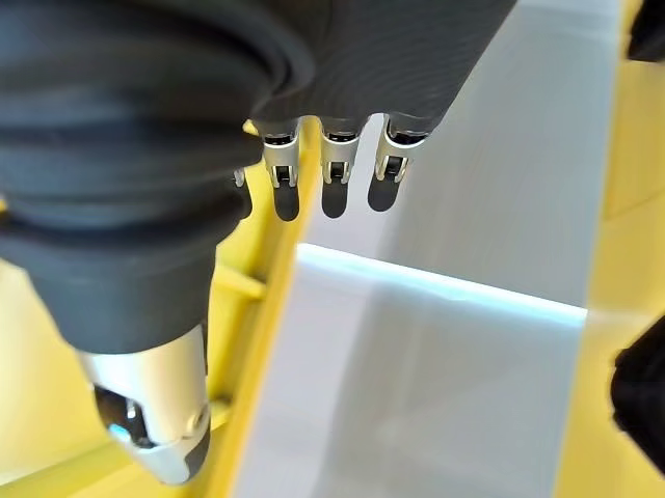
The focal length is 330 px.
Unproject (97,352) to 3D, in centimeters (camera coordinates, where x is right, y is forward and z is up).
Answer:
(-5.0, 7.5, -2.0)

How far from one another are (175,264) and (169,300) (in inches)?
0.42

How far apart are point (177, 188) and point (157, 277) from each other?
2.0 centimetres

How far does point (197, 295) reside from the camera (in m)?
0.078

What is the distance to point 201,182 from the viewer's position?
2.37 inches

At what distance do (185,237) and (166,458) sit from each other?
66mm

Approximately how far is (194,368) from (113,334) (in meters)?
0.025

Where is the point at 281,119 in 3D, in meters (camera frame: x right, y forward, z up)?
(-0.011, 0.099, 0.044)

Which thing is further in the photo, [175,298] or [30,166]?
[175,298]

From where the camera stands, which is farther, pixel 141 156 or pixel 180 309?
pixel 180 309

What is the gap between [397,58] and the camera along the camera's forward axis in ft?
0.248

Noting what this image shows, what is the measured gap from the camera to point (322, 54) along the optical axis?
0.071 m

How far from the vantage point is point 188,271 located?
7.1cm

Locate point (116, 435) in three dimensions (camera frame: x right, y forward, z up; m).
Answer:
(-0.051, 0.084, -0.044)

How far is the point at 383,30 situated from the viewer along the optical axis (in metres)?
0.068

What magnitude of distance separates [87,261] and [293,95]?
2.42 inches

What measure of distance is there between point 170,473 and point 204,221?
2.99 inches

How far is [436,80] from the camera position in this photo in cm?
8.3

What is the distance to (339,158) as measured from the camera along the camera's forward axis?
0.162 metres

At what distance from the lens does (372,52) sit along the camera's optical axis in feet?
0.242

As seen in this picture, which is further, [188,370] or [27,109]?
[188,370]
